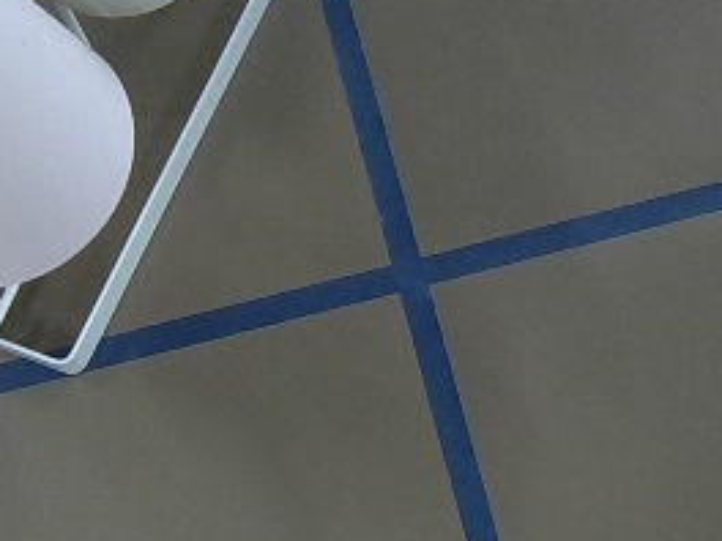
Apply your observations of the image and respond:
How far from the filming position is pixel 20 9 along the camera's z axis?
1.008 feet

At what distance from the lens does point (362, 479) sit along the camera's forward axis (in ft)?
1.320

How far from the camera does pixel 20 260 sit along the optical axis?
0.334m

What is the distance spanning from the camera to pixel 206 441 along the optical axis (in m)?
0.410

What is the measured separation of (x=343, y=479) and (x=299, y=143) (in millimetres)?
116

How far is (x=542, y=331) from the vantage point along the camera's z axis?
0.413m

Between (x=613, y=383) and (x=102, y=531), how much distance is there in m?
0.168

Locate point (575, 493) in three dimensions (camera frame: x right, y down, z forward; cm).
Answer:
(6.8, 7.1, 39.6)

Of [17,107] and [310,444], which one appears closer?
[17,107]

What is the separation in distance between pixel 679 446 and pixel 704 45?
142 millimetres

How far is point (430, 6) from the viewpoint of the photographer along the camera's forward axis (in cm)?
45.0

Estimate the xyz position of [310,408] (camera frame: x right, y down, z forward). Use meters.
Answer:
(-0.016, 0.044, 0.411)

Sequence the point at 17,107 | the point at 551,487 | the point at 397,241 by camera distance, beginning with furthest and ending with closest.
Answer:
the point at 397,241 > the point at 551,487 > the point at 17,107

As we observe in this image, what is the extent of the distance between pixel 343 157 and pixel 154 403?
103 mm

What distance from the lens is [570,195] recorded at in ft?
1.398

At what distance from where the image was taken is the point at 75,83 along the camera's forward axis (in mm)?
323

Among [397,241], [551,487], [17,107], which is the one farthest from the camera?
[397,241]

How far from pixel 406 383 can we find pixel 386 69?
0.111 m

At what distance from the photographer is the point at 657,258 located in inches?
16.44

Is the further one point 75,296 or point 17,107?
point 75,296

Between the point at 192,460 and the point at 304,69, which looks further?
the point at 304,69

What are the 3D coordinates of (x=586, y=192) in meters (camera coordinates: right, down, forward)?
(0.076, -0.026, 0.426)

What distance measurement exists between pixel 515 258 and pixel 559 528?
91 mm
